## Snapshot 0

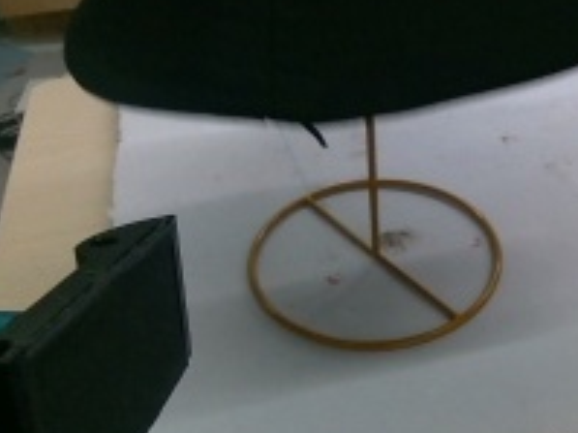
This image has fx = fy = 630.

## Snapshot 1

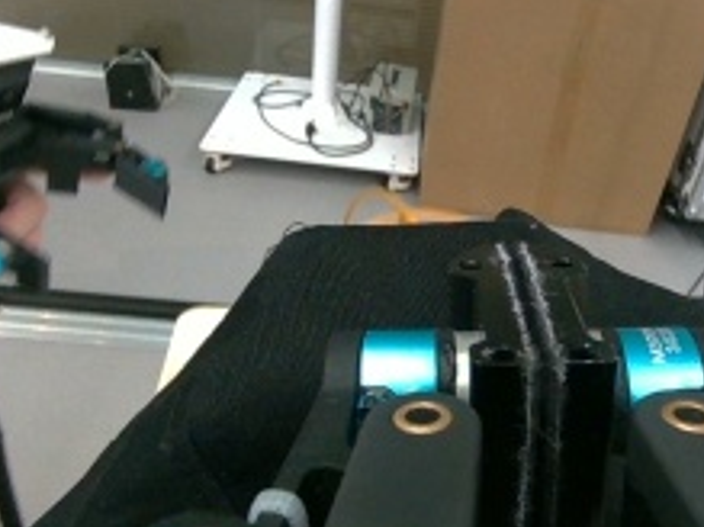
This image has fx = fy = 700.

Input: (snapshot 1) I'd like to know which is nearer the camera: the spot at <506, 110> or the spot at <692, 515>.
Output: The spot at <506, 110> and the spot at <692, 515> differ in depth, and the closer of them is the spot at <692, 515>.
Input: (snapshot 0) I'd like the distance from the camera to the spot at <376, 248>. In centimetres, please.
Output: By my estimate, the spot at <376, 248> is 40 cm from the camera.
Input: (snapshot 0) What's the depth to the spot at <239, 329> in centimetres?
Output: The spot at <239, 329> is at a depth of 37 cm.
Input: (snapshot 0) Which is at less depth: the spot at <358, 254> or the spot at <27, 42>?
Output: Weighing the spot at <358, 254> against the spot at <27, 42> for camera distance, the nearer is the spot at <358, 254>.
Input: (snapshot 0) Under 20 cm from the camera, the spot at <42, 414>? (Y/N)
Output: Y
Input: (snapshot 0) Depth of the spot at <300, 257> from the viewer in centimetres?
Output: The camera is separated from the spot at <300, 257> by 41 cm.
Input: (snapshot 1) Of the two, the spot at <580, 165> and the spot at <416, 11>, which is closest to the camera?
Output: Looking at the spot at <580, 165> and the spot at <416, 11>, the camera sits closer to the spot at <580, 165>.
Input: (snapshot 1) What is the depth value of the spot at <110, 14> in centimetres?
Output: The photo places the spot at <110, 14> at a depth of 267 cm.
